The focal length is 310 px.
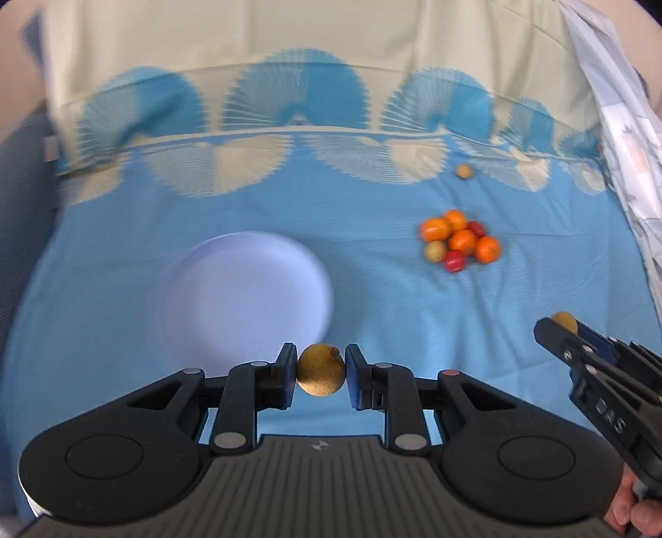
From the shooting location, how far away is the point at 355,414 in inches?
10.76

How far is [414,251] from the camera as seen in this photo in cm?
39.3

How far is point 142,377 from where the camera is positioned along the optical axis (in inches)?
10.74

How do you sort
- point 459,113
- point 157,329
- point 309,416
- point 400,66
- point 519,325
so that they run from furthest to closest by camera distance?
point 459,113
point 400,66
point 519,325
point 157,329
point 309,416

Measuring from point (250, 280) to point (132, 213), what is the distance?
0.23 m

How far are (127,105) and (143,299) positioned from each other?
0.35 meters

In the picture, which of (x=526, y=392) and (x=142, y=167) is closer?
(x=526, y=392)

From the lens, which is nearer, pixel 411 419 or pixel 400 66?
pixel 411 419

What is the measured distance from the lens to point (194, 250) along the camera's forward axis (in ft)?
1.16

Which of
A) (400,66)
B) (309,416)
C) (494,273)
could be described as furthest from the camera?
(400,66)

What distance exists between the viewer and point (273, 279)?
35.4cm

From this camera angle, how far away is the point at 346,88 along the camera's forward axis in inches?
19.05

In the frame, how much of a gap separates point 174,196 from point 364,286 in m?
0.31

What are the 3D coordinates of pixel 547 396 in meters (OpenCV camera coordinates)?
(0.273, 0.145, 0.280)

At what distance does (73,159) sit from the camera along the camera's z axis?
403 millimetres

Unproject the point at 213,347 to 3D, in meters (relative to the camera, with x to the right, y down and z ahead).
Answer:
(-0.114, 0.074, 0.300)

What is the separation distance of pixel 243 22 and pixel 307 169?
11.33 inches

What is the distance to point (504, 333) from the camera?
0.33m

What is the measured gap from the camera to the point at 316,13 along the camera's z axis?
374 mm

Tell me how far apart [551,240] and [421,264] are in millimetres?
286

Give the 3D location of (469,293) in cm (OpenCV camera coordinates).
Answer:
(18.5, 2.1, 36.0)

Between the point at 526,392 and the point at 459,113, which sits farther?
the point at 459,113

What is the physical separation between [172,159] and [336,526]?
0.54m
